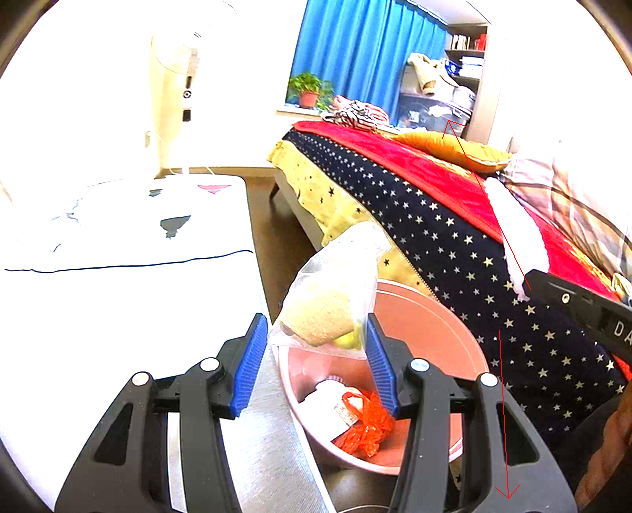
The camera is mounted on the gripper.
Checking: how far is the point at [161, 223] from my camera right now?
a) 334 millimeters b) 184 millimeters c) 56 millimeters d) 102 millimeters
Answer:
a) 334 millimeters
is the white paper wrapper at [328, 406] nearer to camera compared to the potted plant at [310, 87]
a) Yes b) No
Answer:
a) Yes
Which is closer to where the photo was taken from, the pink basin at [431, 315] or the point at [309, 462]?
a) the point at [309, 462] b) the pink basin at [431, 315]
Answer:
a) the point at [309, 462]
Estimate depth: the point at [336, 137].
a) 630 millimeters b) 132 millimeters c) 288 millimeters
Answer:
a) 630 millimeters
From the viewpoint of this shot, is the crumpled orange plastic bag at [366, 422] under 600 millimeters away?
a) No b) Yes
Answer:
b) Yes
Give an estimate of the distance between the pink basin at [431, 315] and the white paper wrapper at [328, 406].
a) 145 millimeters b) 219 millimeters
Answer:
b) 219 millimeters
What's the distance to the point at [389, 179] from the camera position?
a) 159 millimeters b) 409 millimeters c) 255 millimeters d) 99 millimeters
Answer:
b) 409 millimeters
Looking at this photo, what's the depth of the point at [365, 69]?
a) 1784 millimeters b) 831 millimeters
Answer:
a) 1784 millimeters
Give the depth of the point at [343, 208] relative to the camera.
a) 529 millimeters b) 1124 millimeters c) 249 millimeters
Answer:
a) 529 millimeters
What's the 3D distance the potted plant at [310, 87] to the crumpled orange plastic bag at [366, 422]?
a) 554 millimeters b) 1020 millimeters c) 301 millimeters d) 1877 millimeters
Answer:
d) 1877 millimeters
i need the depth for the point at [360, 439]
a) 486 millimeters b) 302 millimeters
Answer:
b) 302 millimeters
